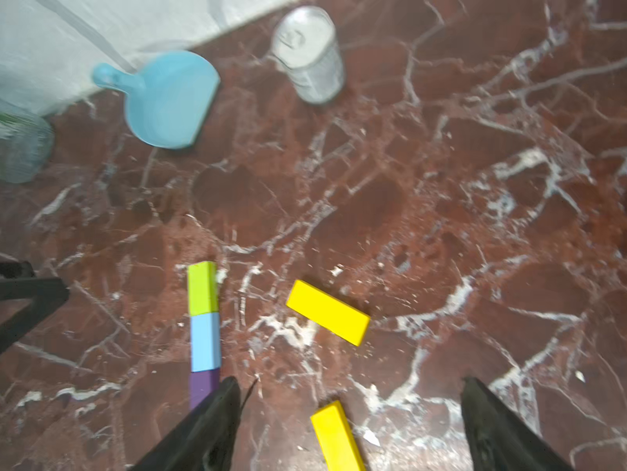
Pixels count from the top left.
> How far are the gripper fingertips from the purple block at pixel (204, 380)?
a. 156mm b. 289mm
b
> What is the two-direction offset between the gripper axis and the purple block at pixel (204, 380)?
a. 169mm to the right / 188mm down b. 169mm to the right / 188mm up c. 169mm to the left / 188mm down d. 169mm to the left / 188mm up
c
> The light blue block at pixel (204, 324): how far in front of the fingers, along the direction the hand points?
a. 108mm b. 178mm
b
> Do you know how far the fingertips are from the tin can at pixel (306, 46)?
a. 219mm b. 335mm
b
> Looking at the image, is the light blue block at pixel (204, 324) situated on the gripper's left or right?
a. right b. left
b
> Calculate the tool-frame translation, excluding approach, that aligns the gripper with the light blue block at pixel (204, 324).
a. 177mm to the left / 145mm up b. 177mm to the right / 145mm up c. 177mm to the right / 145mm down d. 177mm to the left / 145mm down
d
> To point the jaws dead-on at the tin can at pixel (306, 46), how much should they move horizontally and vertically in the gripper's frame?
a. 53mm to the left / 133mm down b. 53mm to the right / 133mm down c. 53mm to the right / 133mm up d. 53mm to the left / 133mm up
d
